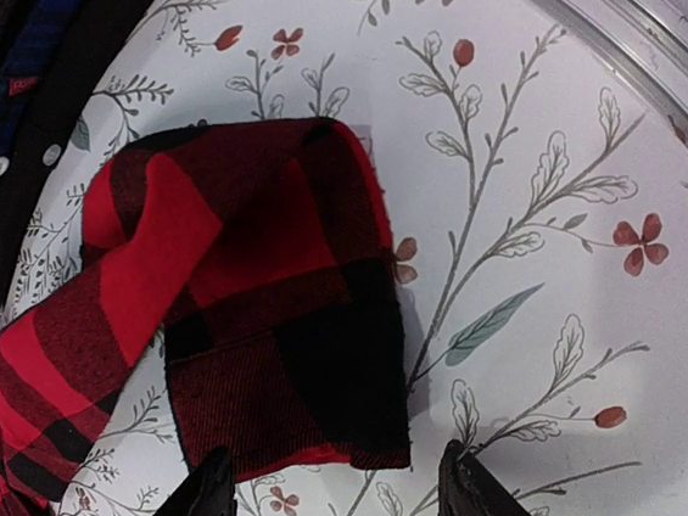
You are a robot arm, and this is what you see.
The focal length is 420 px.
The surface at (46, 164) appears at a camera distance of 16.8 cm.
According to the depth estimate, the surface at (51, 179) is 17.9 cm from the camera.
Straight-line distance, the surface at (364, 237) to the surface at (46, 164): 17.3 cm.
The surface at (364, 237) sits 10.1 cm from the camera.
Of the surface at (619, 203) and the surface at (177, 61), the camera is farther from the surface at (177, 61).
